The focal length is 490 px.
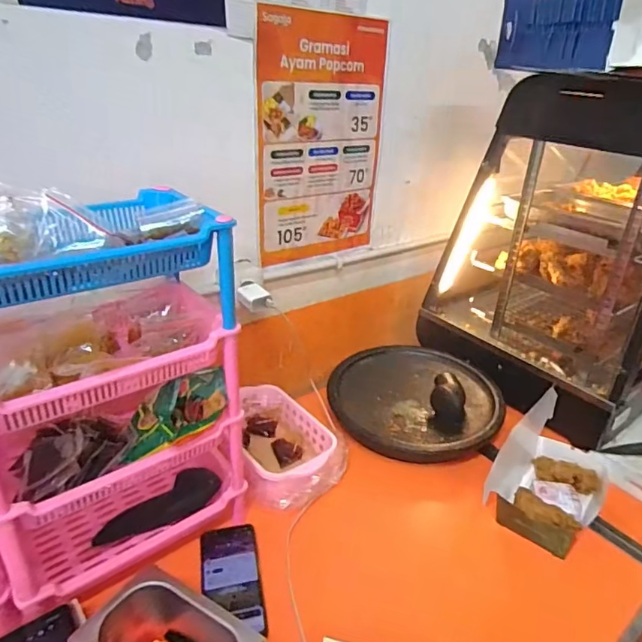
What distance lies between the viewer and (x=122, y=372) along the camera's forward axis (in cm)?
56.0

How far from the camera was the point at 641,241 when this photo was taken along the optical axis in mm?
795

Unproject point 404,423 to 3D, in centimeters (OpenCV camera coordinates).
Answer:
(16.1, 19.6, 93.6)

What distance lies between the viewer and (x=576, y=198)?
1.070 metres

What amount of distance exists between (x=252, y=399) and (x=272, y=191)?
1.322 ft

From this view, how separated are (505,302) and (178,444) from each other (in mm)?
693

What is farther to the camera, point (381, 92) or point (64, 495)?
point (381, 92)

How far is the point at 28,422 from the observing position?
52.7 cm

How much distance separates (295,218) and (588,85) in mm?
565

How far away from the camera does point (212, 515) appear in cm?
73.7

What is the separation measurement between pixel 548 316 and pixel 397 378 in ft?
1.249

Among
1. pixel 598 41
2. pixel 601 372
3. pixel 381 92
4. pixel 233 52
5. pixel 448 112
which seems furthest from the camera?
pixel 448 112

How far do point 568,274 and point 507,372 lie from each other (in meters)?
0.233

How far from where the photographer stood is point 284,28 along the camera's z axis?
2.780ft

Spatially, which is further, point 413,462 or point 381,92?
point 381,92

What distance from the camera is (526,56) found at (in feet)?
2.474

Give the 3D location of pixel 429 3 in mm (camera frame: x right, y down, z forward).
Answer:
(228, -666, 1022)

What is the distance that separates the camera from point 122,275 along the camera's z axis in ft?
1.729

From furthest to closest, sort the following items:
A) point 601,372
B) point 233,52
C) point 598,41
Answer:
point 601,372 > point 233,52 > point 598,41

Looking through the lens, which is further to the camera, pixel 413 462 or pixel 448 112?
pixel 448 112

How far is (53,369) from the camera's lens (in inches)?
21.92

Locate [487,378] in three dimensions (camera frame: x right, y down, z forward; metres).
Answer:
(0.357, 0.122, 1.038)

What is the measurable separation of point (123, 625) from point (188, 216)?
0.470 metres
